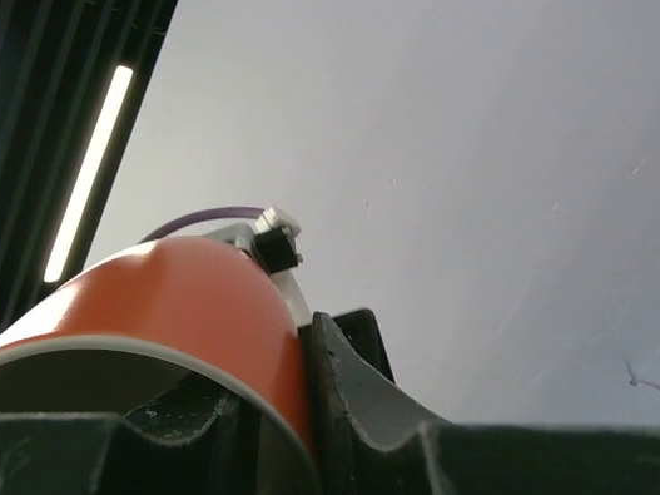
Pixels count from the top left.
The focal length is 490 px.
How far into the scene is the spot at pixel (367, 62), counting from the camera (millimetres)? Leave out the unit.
674
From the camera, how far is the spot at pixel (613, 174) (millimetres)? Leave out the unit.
621
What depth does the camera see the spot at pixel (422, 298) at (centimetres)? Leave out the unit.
70.4
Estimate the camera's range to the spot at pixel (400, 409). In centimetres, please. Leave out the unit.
7.8
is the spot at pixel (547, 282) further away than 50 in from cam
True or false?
false
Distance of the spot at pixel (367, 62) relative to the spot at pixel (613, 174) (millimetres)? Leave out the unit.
343
